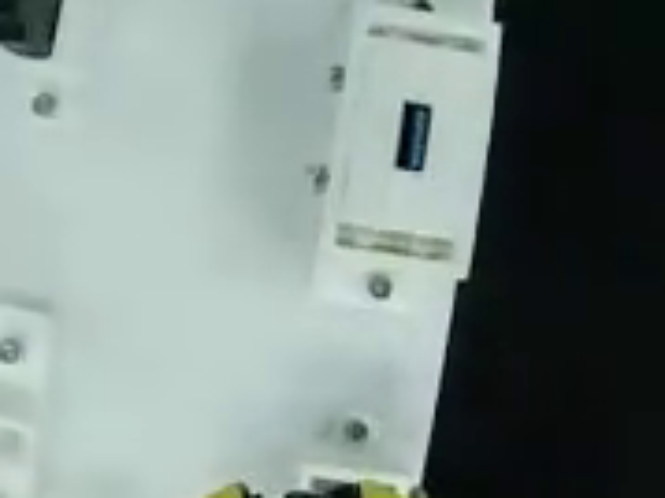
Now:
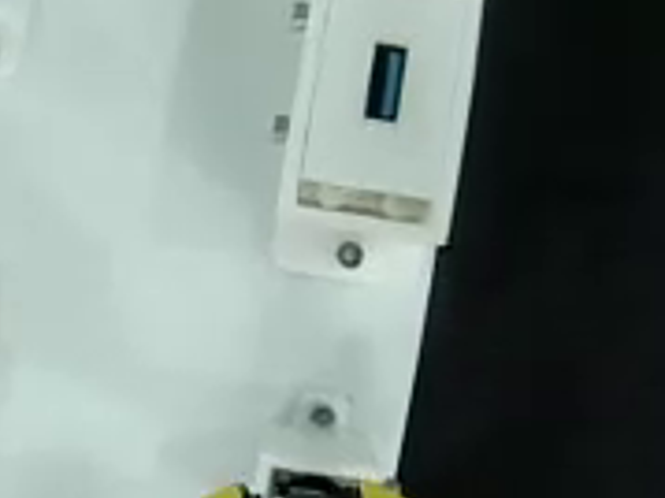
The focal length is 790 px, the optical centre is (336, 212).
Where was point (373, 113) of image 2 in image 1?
[402, 163]
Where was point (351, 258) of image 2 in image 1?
[381, 291]
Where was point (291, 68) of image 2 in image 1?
[329, 124]
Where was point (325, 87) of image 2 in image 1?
[359, 140]
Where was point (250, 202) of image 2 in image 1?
[292, 242]
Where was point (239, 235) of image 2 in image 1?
[282, 272]
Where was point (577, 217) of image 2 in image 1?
[584, 251]
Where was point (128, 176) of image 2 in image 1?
[180, 219]
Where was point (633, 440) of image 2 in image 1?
[638, 452]
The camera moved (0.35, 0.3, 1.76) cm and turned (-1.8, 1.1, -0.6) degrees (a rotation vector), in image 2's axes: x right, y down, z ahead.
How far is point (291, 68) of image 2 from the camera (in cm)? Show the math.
Same point in image 1: (329, 124)
Lens distortion: small
With the camera's turn undone = (329, 124) rotated by (1.8, -1.1, 0.6) degrees = (315, 99)
Shift in y = 99 - 68 = 31 px
Pixels from centre = 99 - 212 = -113 px
Depth = (focal length * move down - pixels from centre * move ahead) / shift = (790 * 0.3 - (-113) * 1.76) / 31 = (237 - (-198.88)) / 31 = 435.88 / 31 = 14.1 cm
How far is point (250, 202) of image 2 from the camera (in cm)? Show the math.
Same point in image 1: (292, 242)
Lens distortion: small
With the camera's turn undone = (292, 242) rotated by (1.8, -1.1, 0.6) degrees = (277, 217)
Shift in x = 277 - 250 = 27 px
Pixels from centre = 277 - 336 = -59 px
Depth = (focal length * move right - pixels from centre * move ahead) / shift = (790 * 0.35 - (-59) * 1.76) / 27 = (276.5 - (-103.84)) / 27 = 380.34 / 27 = 14.1 cm
